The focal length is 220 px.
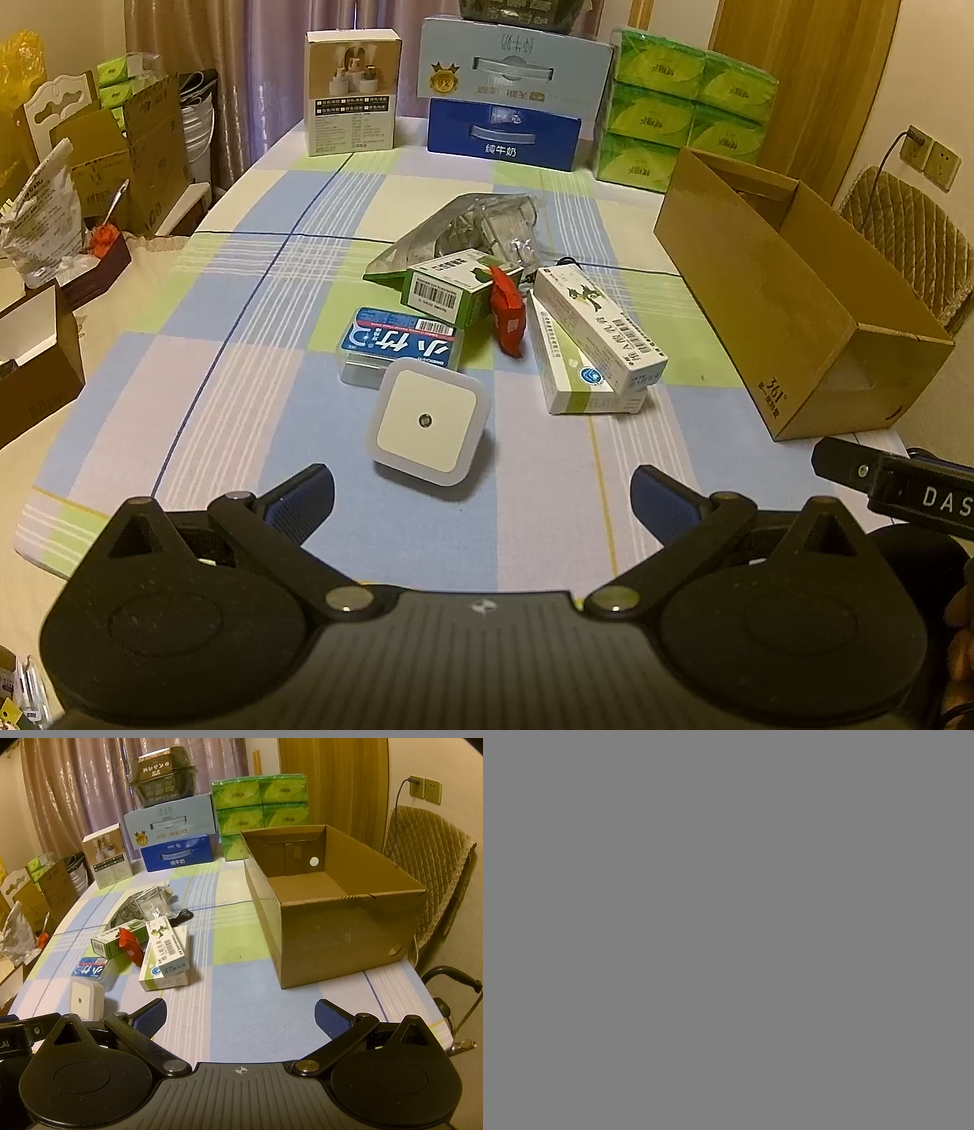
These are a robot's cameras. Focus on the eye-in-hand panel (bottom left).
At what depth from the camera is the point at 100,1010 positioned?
269mm

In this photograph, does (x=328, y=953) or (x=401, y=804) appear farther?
(x=401, y=804)

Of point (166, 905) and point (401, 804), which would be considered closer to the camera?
point (166, 905)

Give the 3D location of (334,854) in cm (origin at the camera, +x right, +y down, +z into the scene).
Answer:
(21.9, -21.5, 46.3)

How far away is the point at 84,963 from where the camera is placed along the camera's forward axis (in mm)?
331

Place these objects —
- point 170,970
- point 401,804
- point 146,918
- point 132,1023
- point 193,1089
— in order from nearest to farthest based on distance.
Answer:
point 193,1089
point 132,1023
point 170,970
point 146,918
point 401,804

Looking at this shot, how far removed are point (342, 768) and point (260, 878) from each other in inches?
30.67

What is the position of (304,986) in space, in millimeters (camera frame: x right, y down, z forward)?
(87, 54, 293)

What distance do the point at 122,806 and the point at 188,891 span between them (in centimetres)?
135.5

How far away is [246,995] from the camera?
0.295 metres

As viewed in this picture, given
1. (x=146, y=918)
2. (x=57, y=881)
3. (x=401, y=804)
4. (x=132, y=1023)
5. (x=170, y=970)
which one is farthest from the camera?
(x=57, y=881)

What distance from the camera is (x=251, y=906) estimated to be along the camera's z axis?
1.508ft

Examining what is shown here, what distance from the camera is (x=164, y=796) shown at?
0.521m

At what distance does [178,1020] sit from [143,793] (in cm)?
63.1

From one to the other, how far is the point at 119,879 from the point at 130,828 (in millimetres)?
180

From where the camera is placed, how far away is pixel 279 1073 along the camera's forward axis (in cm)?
5.4

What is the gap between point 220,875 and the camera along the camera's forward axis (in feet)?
1.911

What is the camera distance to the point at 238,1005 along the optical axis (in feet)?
0.934

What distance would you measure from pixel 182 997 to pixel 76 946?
0.345 meters

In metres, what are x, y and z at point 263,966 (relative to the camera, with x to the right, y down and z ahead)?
(0.033, 0.029, 0.332)

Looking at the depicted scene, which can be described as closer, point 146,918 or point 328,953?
point 328,953

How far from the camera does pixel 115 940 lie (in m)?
0.337

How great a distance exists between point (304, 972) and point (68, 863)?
5.789 feet
